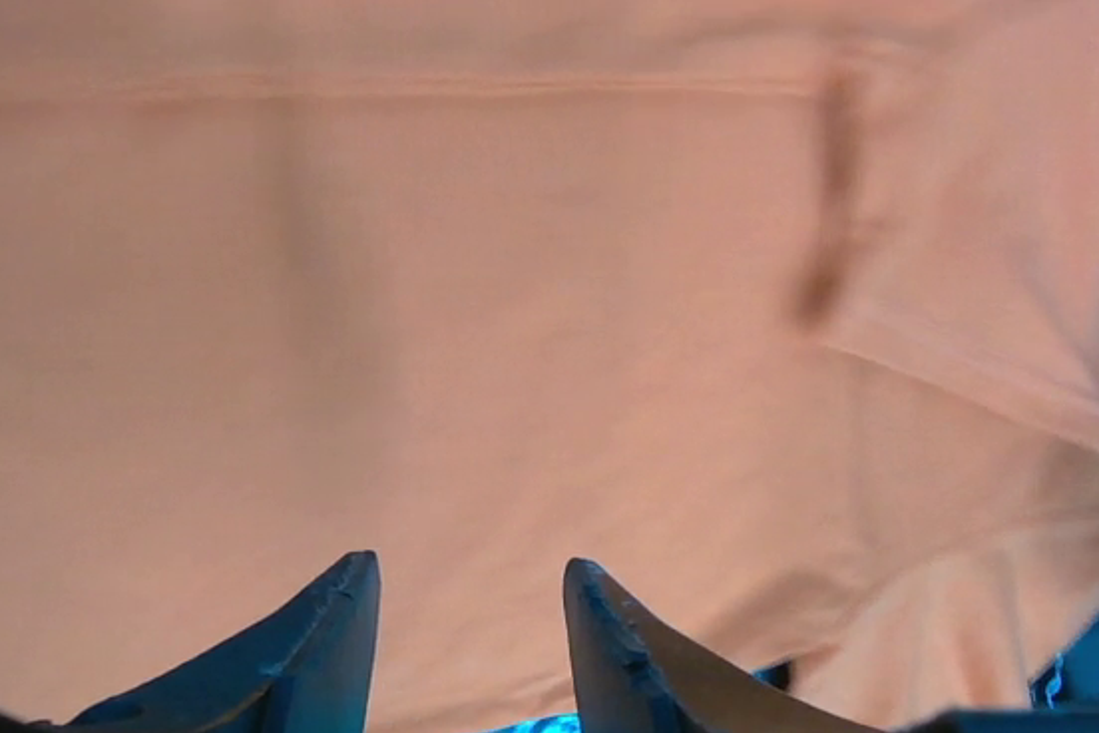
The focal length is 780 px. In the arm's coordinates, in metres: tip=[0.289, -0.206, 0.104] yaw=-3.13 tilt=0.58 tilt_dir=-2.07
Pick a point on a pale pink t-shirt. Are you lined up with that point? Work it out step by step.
Pale pink t-shirt: at (709, 295)
Spot straight below the gripper: (380, 432)
Error right in the image ≈ 0.105 m
Error up in the image ≈ 0.038 m
Image right, in the arm's axes = (cos(yaw), sin(yaw)) = (cos(-3.13), sin(-3.13)) = (-1.000, -0.012)
Image up, in the arm's axes = (-sin(yaw), cos(yaw)) = (0.012, -1.000)
Move = error right * image right + error up * image up = 0.105 * (-1.000, -0.012) + 0.038 * (0.012, -1.000) = (-0.105, -0.039) m
Goal = tip + move = (0.289, -0.206) + (-0.105, -0.039) = (0.184, -0.245) m
Distance to move = sqrt((-0.105)^2 + (-0.039)^2) = 0.112 m
Lined up (within 0.02 m)? 0.112 >= 0.02, so no
